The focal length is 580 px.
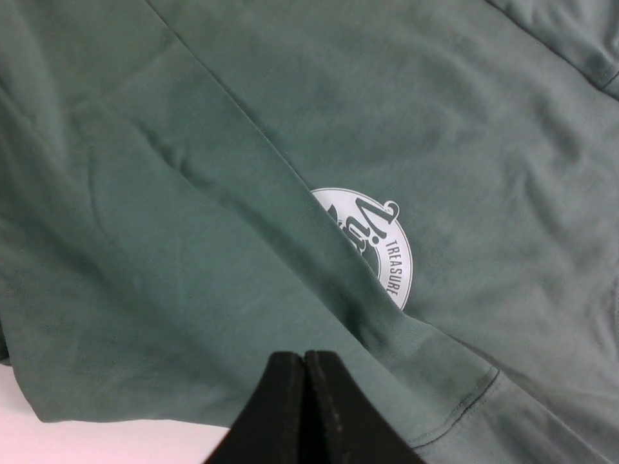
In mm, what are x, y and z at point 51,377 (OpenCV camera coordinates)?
(-119, 68, 266)

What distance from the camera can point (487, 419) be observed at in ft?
0.94

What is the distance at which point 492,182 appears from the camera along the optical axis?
308 mm

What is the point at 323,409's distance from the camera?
0.09 meters

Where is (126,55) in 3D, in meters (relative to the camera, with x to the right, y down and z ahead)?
(-0.095, -0.092, 0.303)

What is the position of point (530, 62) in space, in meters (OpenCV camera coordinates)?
(0.116, -0.090, 0.318)

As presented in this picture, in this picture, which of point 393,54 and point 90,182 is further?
point 393,54

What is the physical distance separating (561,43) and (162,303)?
0.25 metres

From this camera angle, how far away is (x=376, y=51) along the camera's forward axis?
31.3 centimetres

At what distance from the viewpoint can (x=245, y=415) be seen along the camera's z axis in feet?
0.29

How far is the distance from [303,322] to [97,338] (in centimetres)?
9.9

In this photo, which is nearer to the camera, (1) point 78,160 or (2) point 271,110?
(1) point 78,160

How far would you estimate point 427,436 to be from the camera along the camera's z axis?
25.4 cm

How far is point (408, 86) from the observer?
0.31 meters

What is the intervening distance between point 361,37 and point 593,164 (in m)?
0.14

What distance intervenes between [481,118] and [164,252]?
0.583ft

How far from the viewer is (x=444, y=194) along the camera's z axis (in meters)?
0.31

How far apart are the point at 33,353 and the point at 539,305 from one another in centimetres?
24.8

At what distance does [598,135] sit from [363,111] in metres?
0.12

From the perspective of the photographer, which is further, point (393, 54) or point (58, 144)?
point (393, 54)

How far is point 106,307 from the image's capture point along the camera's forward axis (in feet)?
0.91
